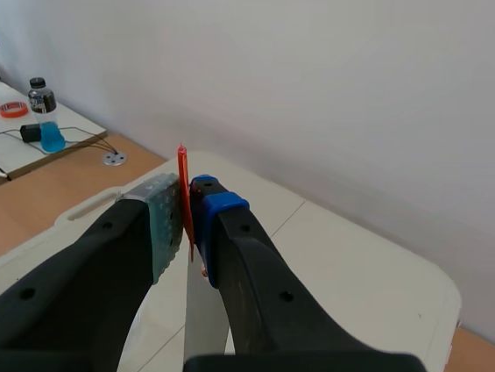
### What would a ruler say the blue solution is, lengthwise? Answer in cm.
9.2 centimeters

